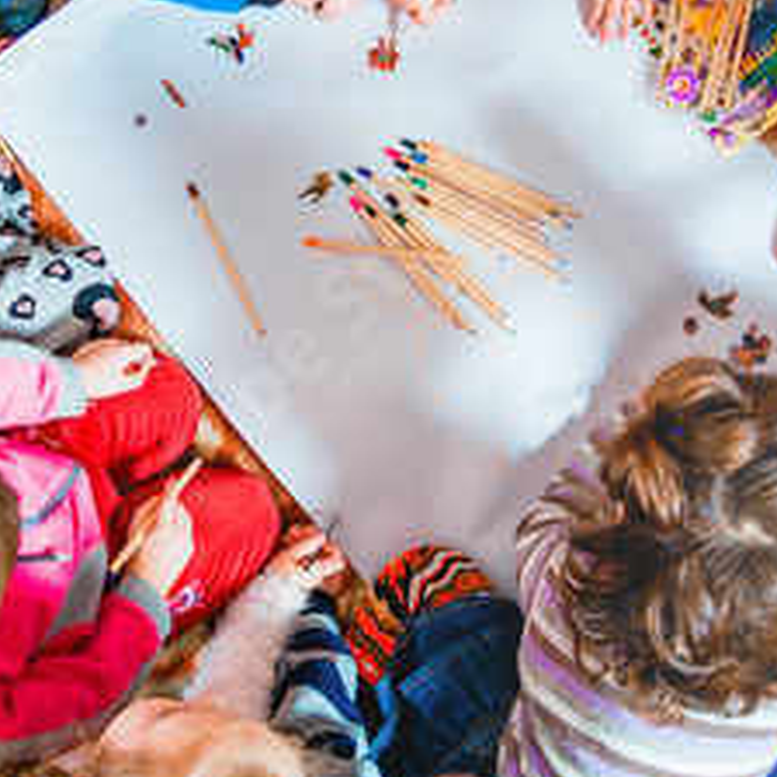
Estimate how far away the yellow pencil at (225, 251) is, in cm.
119.2
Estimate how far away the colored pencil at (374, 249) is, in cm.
118.8
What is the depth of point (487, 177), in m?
1.19
